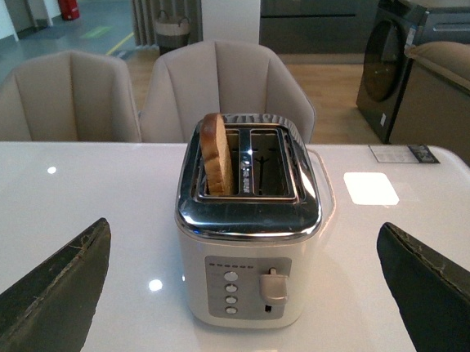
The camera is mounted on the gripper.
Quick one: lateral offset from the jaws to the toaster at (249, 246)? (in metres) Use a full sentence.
The lateral move that lines the hand up with the toaster at (249, 246) is 0.023 m to the right.
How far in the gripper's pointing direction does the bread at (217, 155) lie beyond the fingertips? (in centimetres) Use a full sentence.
For the fingertips to be even with the bread at (217, 155), the arm must advance 23.8 cm.
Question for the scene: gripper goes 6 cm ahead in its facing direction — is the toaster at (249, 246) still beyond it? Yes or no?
yes
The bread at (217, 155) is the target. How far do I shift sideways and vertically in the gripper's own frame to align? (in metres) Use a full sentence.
The sideways and vertical offset from the gripper's axis to the bread at (217, 155) is 0.008 m to the left and 0.107 m down.
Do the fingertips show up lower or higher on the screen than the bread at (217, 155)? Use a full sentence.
The fingertips are lower in the picture.
